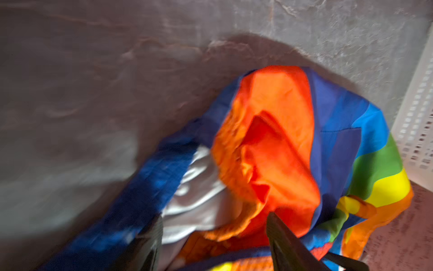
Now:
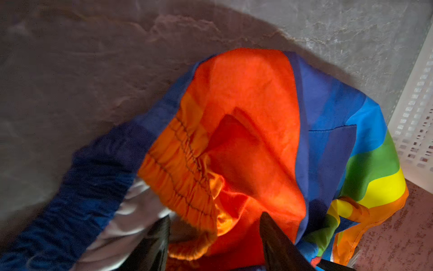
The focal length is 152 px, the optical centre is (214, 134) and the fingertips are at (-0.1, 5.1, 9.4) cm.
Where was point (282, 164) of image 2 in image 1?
[300, 157]
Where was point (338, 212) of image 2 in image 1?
[346, 208]
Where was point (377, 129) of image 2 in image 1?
[380, 131]
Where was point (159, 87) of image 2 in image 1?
[208, 94]
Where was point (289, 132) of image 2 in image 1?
[304, 130]
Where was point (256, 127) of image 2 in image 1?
[279, 126]
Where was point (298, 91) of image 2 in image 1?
[312, 98]
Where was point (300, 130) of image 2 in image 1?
[314, 129]
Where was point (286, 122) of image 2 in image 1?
[302, 122]
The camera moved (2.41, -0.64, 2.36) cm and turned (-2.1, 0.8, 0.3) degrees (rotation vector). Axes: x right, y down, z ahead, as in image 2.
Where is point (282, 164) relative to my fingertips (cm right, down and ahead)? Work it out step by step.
Match in image 1: (300, 157)
Lens distortion: small
Corrected for the turn = (300, 157) rotated by (2.1, -0.8, -0.3) degrees = (297, 151)
Parallax in x = 297 − 282 = 15 px
Pixels from centre = 297 − 214 = 83 px
Depth = (focal length × move right − pixels from centre × move ahead) / parallax = (152 × 2.41 − 83 × 2.36) / 15 = (366.32 − 195.88) / 15 = 170.44 / 15 = 11.4 cm
Right of the camera = (x − centre x) × depth / focal length = (282 − 214) × 11.4 / 152 = 5.1 cm
Down from the camera = (y − centre y) × depth / focal length = (164 − 134) × 11.4 / 152 = 2.2 cm
From the fingertips = (right, down, depth) − fingertips = (5.1, 2.2, 11.4) − (-0.1, 5.1, 9.4) = (5.2, -2.9, 2.0) cm
Is that point where the fingertips would close? no
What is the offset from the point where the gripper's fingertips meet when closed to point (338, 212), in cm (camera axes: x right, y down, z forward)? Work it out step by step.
Match in image 1: (346, 208)
Lens distortion: small
Corrected for the turn = (346, 208) rotated by (2.1, -0.8, -0.3) degrees = (341, 200)
Parallax in y = 200 − 212 = -12 px
Pixels from centre = 200 − 134 = 66 px
Depth = (focal length × move down − pixels from centre × move ahead) / parallax = (152 × (-0.64) − 66 × 2.36) / (-12) = (-97.28 − 155.76) / (-12) = -253.04 / (-12) = 21.1 cm
Right of the camera ≈ 17.2 cm
Down from the camera ≈ 10.1 cm
From the fingertips = (right, down, depth) − fingertips = (17.2, 10.1, 21.1) − (-0.1, 5.1, 9.4) = (17.3, 5.0, 11.7) cm
Is that point where the fingertips would close? no
